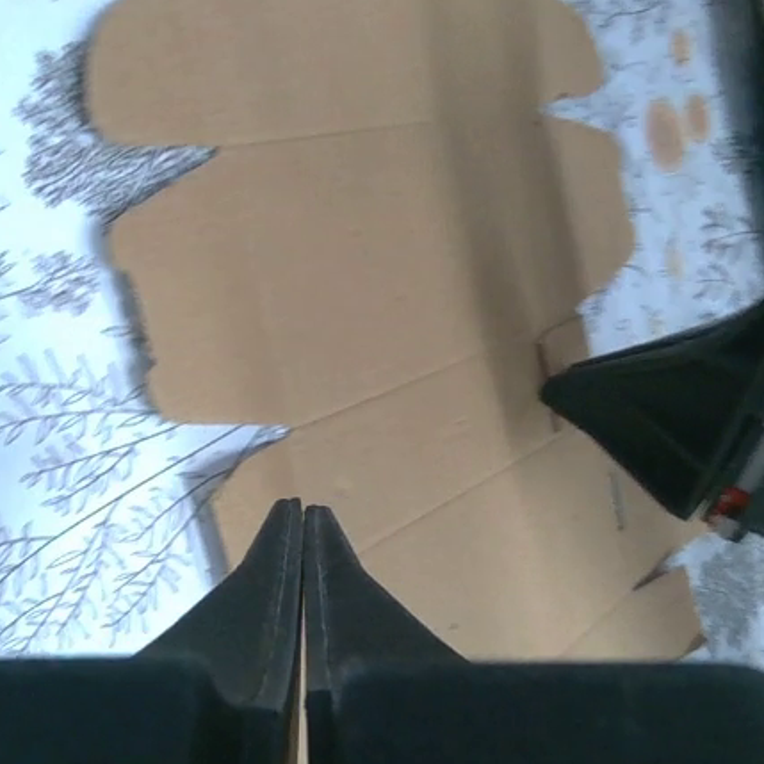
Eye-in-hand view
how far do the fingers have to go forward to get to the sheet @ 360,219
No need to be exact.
~6 inches
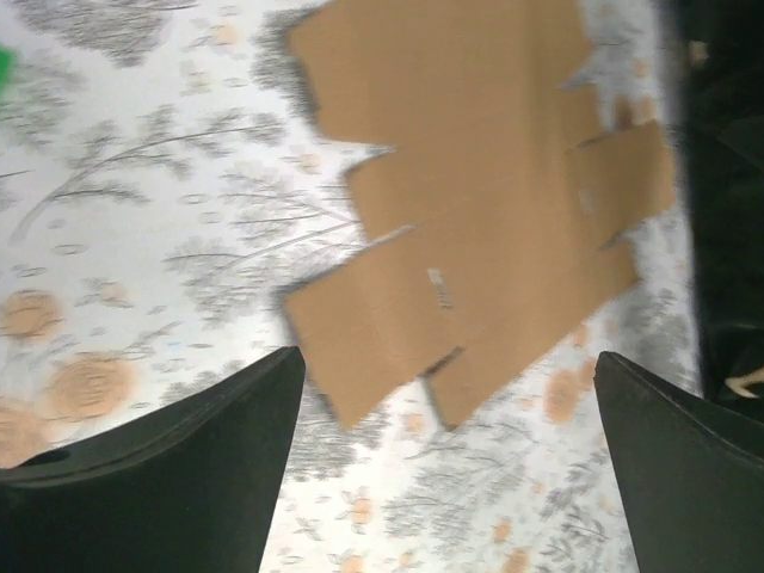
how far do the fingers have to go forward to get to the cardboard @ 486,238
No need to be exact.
~7 inches
